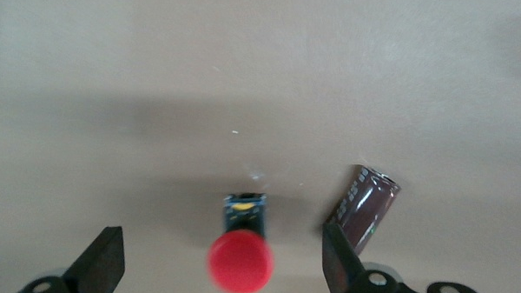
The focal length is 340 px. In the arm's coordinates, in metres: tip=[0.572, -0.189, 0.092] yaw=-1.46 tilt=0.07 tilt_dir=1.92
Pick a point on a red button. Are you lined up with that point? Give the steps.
Red button: at (240, 256)
Spot straight below the gripper: (241, 171)
Gap right in the picture: about 0.005 m
Gap up in the picture: about -0.028 m
Picture right, in the arm's axes = (cos(yaw), sin(yaw)) = (cos(-1.46), sin(-1.46)) = (0.111, -0.994)
Picture up, in the arm's axes = (-sin(yaw), cos(yaw)) = (0.994, 0.111)
Move = gap right * picture right + gap up * picture up = 0.005 * (0.111, -0.994) + (-0.028) * (0.994, 0.111) = (-0.027, -0.008) m
Target = tip + move = (0.572, -0.189) + (-0.027, -0.008) = (0.545, -0.197) m
Distance to move = sqrt((-0.027)^2 + (-0.008)^2) = 0.028 m
Lined up (within 0.02 m)? 0.028 >= 0.02, so no
